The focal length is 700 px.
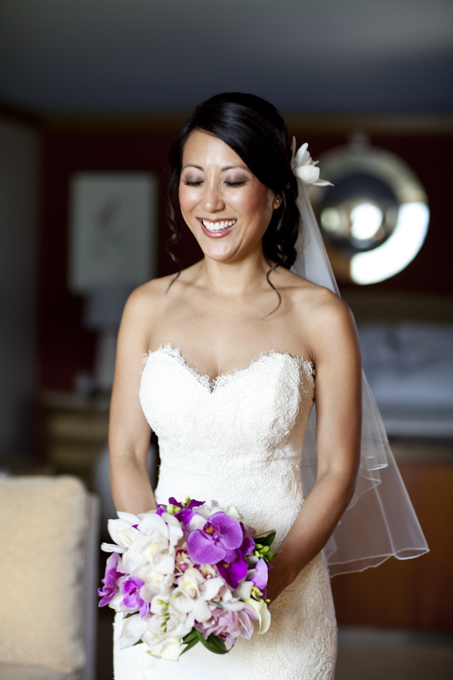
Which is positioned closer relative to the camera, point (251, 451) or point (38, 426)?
point (251, 451)

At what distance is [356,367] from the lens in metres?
1.63

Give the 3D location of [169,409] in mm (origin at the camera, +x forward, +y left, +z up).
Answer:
(1610, 130, -160)

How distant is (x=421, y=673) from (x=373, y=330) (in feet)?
9.77

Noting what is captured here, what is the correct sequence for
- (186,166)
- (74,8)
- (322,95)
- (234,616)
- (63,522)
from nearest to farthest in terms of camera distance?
(234,616), (186,166), (63,522), (74,8), (322,95)

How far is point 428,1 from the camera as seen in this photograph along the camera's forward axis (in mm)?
3670

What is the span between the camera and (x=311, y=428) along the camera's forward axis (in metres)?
1.95

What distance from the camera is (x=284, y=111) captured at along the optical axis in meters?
6.11

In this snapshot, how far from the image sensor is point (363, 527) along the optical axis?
6.46 feet

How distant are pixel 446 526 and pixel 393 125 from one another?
140 inches

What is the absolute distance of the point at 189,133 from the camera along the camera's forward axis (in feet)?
5.31

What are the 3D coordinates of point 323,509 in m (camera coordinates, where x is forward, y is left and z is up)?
(1.56, -0.22, -0.38)

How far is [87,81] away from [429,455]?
3.60 metres

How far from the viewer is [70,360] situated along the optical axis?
252 inches

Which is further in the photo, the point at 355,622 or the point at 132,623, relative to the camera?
the point at 355,622

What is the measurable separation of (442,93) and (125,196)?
276 cm

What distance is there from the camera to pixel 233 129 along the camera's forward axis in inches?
59.7

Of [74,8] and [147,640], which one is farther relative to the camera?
[74,8]

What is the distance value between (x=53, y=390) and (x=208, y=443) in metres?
5.01

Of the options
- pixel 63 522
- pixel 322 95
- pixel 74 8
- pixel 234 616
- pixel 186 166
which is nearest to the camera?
pixel 234 616

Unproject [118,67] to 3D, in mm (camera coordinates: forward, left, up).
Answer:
(4824, 743, 1866)

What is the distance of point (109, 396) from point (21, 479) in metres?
3.38

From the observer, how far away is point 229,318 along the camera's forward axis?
1696 millimetres
